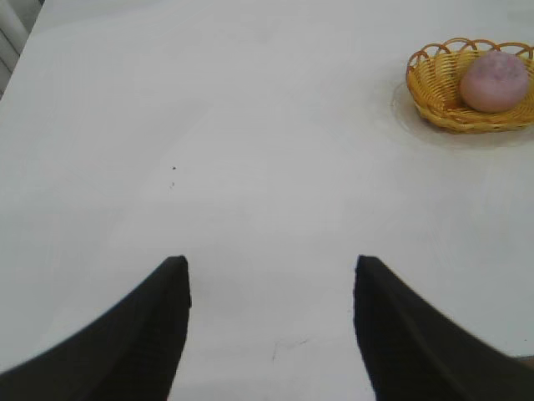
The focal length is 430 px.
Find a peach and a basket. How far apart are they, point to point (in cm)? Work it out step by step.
Peach: pixel (494, 81), depth ~ 40.3 cm
Basket: pixel (434, 104), depth ~ 42.3 cm
Offset across the image ~ 5.1 cm
Depth offset = 42.3 - 40.3 = 2.0 cm
Total distance = sqrt(offset across the image**2 + depth offset**2) = sqrt(5.1**2 + 2.0**2) = 5.5 cm
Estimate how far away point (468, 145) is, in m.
0.414
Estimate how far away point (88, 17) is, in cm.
55.8
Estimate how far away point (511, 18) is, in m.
0.542
